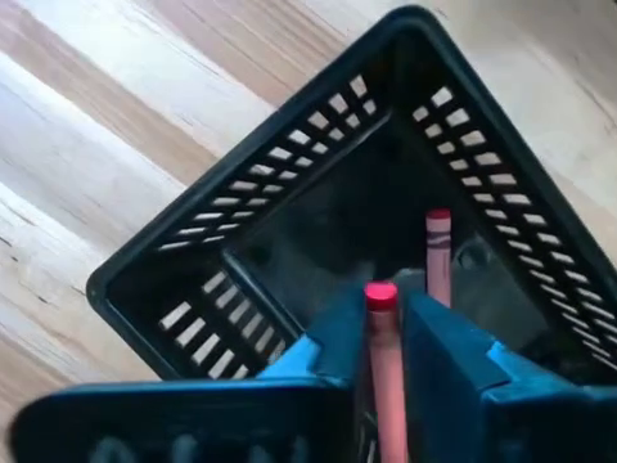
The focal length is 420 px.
1. Would a small pan to the right move the pink crayon at 442,290 closer to the edge of the picture?
no
2. A puck slides from the pink crayon at 442,290 horizontally toward the right border of the image. Will it go over the image's central vertical line?
no
